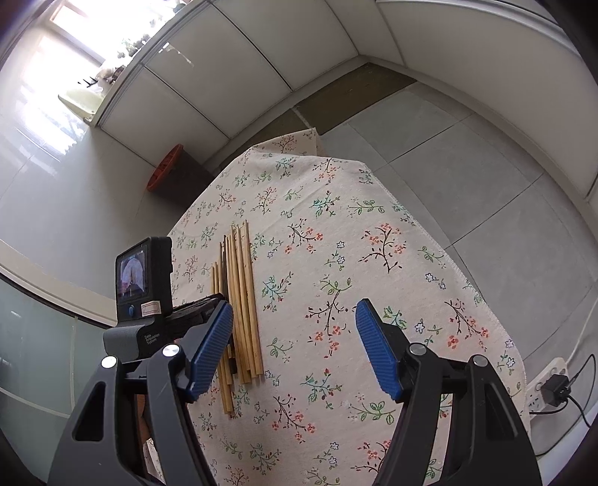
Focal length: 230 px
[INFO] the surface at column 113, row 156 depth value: 78.2 cm
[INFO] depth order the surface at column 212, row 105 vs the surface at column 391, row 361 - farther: The surface at column 212, row 105
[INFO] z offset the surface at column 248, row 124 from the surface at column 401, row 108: 39.8 cm
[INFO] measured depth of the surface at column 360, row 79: 83.0 cm
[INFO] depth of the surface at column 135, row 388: 5.5 cm
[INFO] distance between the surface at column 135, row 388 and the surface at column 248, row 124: 119.4 cm
